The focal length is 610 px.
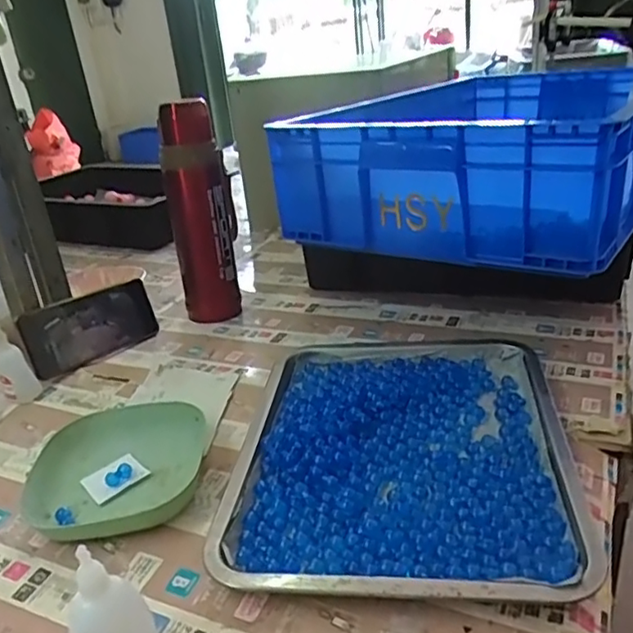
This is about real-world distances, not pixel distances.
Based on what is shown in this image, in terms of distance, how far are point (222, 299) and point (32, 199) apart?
25.0 centimetres

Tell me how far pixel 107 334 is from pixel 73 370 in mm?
57

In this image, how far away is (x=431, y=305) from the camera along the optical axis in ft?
2.535

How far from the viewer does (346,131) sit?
26.05 inches

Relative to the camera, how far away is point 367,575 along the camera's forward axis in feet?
1.288

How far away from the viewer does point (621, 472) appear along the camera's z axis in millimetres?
490

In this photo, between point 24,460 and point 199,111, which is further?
point 199,111

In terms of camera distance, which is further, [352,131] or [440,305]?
[440,305]

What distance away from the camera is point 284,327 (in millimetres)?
771

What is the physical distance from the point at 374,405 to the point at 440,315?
0.793 feet

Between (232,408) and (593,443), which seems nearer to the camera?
(593,443)

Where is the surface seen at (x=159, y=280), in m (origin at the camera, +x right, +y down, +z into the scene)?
(-0.249, -0.056, 0.967)

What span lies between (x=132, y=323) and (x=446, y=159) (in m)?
0.419

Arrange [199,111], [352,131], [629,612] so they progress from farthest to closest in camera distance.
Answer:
1. [629,612]
2. [199,111]
3. [352,131]

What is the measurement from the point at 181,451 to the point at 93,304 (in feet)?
0.913

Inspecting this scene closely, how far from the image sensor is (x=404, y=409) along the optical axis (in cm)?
55.3

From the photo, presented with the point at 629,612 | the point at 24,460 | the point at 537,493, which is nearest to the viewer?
the point at 537,493

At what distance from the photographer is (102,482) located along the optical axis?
51.8 cm

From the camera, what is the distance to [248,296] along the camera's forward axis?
2.810ft

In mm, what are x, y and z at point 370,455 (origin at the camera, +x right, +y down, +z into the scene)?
(44, 114, 500)

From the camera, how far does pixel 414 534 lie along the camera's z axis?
422mm

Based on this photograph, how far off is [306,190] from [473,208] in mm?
208

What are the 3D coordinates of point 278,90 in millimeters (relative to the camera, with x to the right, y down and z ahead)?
(-63, -378, 1016)
